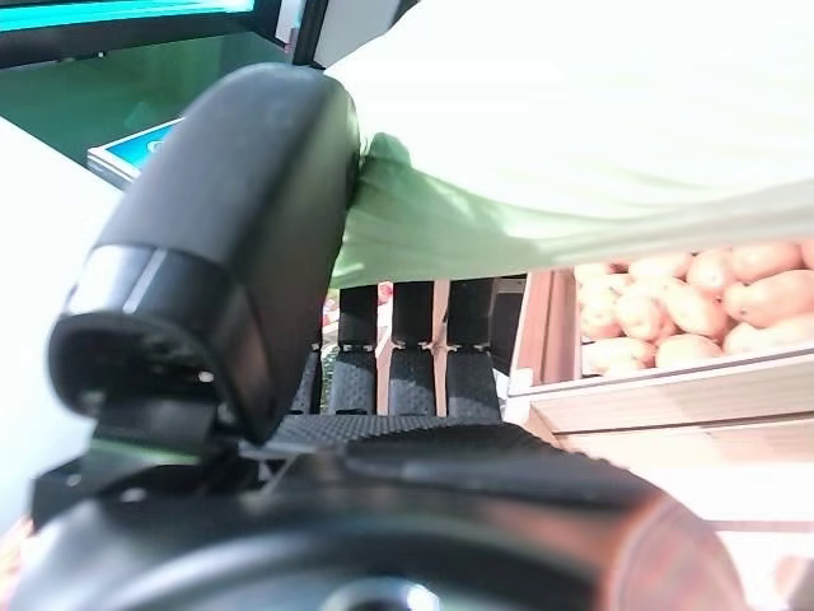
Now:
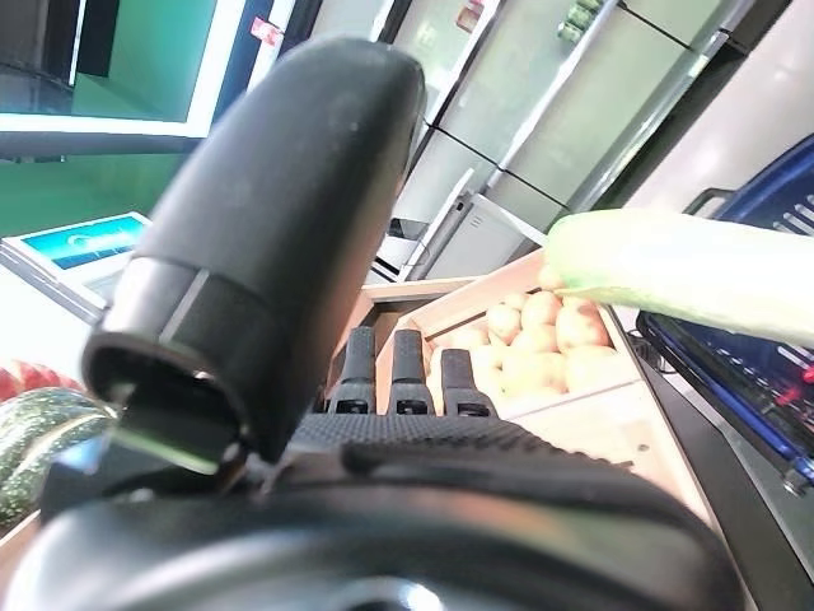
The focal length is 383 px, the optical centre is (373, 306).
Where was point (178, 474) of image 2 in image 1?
on the gripper
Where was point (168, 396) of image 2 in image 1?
on the gripper
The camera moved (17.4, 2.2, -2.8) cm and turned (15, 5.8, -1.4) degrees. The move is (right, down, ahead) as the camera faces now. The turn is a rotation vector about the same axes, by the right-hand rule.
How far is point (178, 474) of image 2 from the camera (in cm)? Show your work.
In image 1: it moves with the camera, so can't triangulate
Depth ≈ 4.9 cm
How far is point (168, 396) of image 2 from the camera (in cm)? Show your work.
In image 1: it moves with the camera, so can't triangulate
Depth ≈ 5.2 cm
